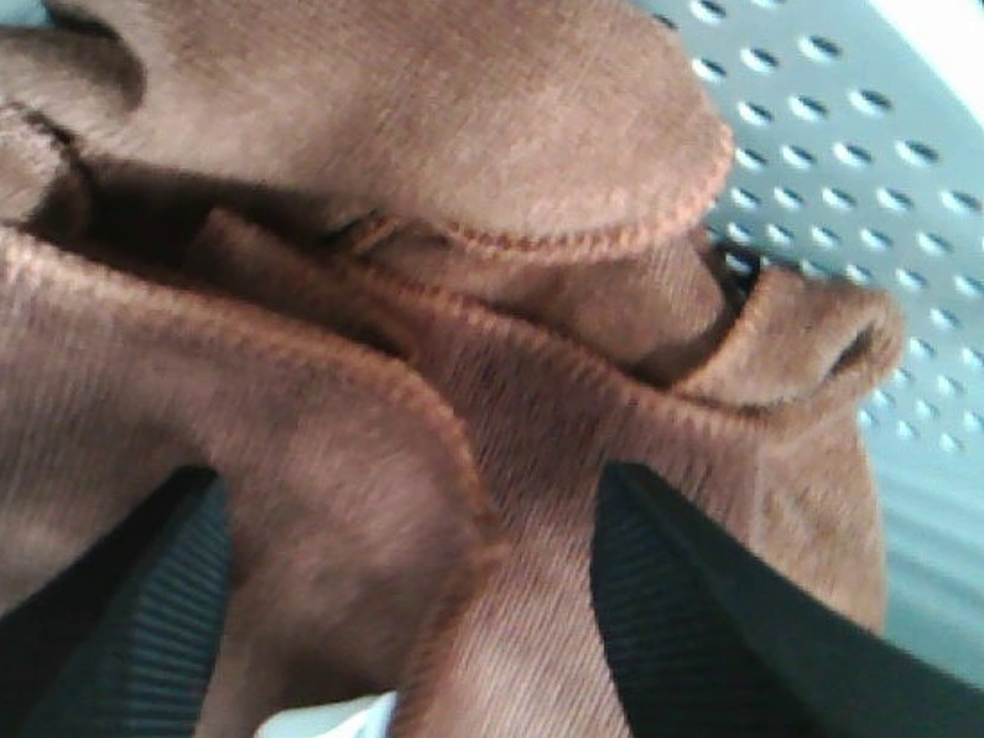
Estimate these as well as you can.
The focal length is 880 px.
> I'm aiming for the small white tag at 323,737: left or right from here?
left
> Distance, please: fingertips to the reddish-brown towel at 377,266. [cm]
approximately 4.5 cm
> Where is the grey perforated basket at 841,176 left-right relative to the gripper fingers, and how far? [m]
right: 0.063 m
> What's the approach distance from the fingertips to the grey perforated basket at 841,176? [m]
approximately 0.024 m
